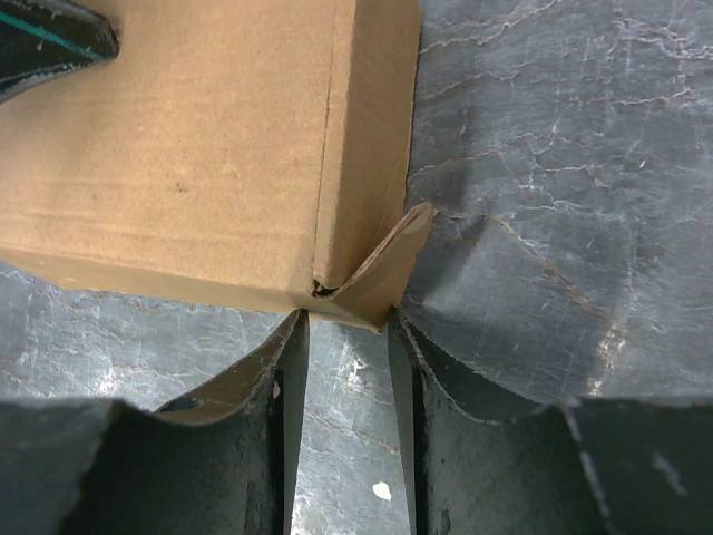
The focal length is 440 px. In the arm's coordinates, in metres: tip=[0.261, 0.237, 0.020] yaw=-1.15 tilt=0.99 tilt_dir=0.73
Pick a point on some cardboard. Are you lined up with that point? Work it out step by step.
Cardboard: pixel (218, 166)
Where the gripper would land if it went straight down: (347, 321)
Gap right in the image ≈ -0.020 m
Gap up in the image ≈ 0.046 m
Image right, in the arm's axes = (cos(yaw), sin(yaw)) = (cos(-1.15), sin(-1.15)) = (0.408, -0.913)
Image up, in the arm's axes = (-sin(yaw), cos(yaw)) = (0.913, 0.408)
Move = gap right · image right + gap up · image up = -0.020 · (0.408, -0.913) + 0.046 · (0.913, 0.408) = (0.034, 0.037) m
Goal = tip + move = (0.261, 0.237) + (0.034, 0.037) = (0.295, 0.274) m
Distance to move = √(0.034² + 0.037²) = 0.050 m
Lined up (within 0.02 m)? 0.050 ≥ 0.02, so no
